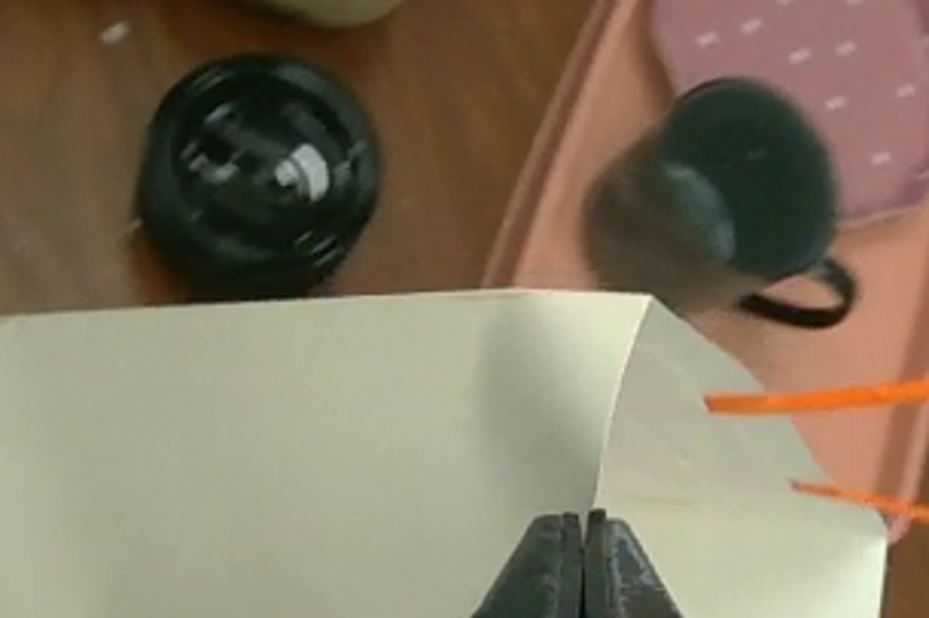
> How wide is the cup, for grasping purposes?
0.110 metres
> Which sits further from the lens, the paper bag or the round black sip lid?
The round black sip lid
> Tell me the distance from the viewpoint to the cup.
0.515 metres
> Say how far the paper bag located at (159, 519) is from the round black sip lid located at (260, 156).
0.306 metres
